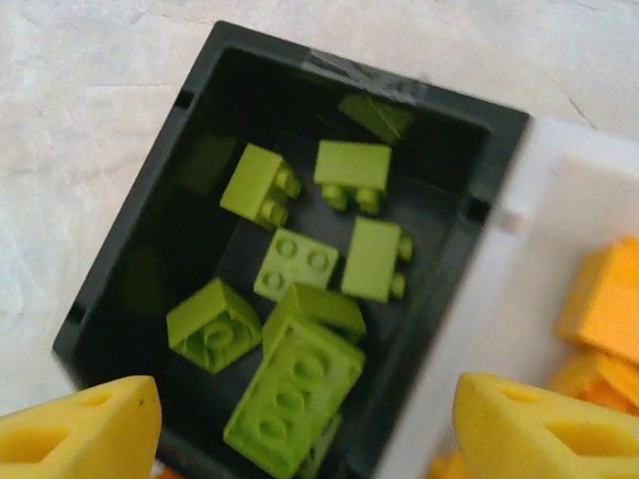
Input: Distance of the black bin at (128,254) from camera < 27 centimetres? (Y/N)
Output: Y
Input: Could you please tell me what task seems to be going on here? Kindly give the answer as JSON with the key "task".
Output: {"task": "sorting toy building blocks into bins by colour"}
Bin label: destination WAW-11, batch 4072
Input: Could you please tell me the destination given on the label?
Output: WAW-11
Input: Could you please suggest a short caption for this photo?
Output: Green blocks in a black bin
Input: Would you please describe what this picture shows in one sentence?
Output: A black bin holding several green toy building blocks sits on a pale surface next to a white area with orange blocks, with two yellow gripper fingers at the bottom edge.
